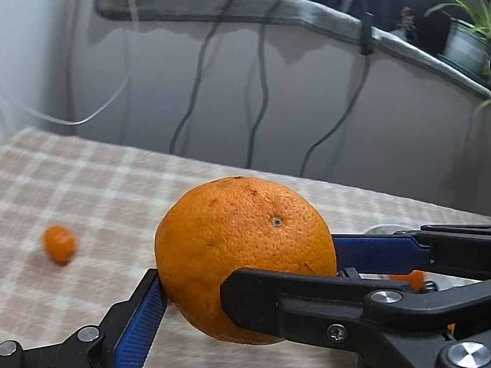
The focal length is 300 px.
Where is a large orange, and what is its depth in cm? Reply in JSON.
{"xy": [243, 255], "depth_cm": 9.5}
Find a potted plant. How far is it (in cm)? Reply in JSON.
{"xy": [475, 33], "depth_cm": 44.5}
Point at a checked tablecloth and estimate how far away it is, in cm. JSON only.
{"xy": [11, 285], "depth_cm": 16.1}
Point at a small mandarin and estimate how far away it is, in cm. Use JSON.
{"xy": [60, 244], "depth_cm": 18.6}
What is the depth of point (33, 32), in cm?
27.5
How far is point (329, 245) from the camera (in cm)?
11.2
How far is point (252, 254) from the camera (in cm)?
9.6
